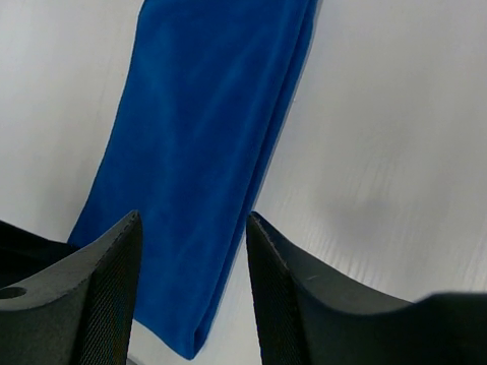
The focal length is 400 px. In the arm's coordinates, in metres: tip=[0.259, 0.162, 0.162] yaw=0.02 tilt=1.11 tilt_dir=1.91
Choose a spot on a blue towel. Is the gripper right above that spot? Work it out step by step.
Blue towel: at (225, 36)
Where the gripper would land: (311, 218)
Offset right in the picture ≈ -0.056 m
Offset up in the picture ≈ 0.140 m
Picture right, in the arm's axes = (cos(yaw), sin(yaw)) = (cos(0.02), sin(0.02)) = (1.000, 0.020)
Picture up, in the arm's axes = (-sin(yaw), cos(yaw)) = (-0.020, 1.000)
Move = offset right × picture right + offset up × picture up = -0.056 × (1.000, 0.020) + 0.140 × (-0.020, 1.000) = (-0.059, 0.139) m
Goal = tip + move = (0.259, 0.162) + (-0.059, 0.139) = (0.200, 0.301) m
Length of the move = √((-0.059)² + 0.139²) = 0.151 m
Lined up (within 0.02 m)? 0.151 ≥ 0.02, so no
